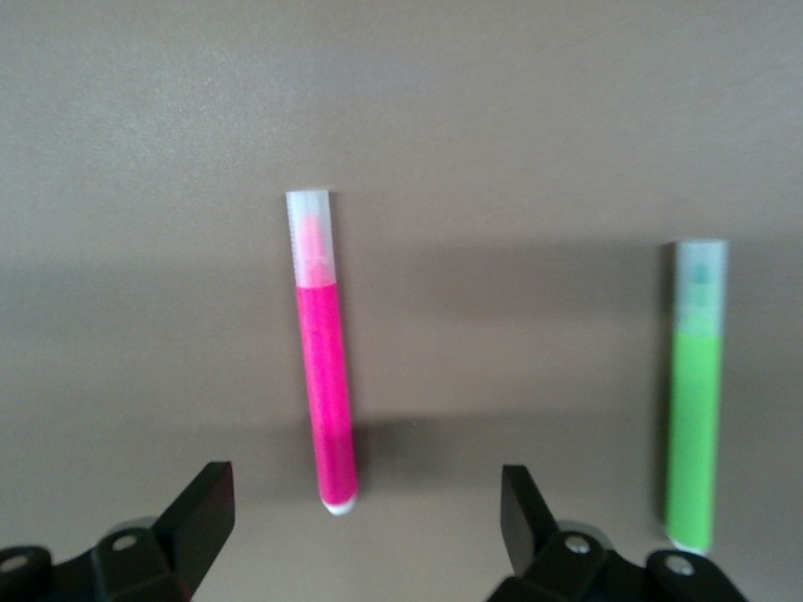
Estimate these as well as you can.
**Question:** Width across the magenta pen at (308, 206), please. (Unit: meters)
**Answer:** 0.016 meters

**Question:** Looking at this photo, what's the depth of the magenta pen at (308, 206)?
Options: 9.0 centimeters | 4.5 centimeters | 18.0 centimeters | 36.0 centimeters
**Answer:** 18.0 centimeters

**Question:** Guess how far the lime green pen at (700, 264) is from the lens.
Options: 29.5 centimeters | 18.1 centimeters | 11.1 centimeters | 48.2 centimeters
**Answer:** 18.1 centimeters

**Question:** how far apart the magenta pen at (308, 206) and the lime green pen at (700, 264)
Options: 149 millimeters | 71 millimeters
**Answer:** 149 millimeters

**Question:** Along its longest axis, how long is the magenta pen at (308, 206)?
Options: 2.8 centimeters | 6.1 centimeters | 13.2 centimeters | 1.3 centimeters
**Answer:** 13.2 centimeters

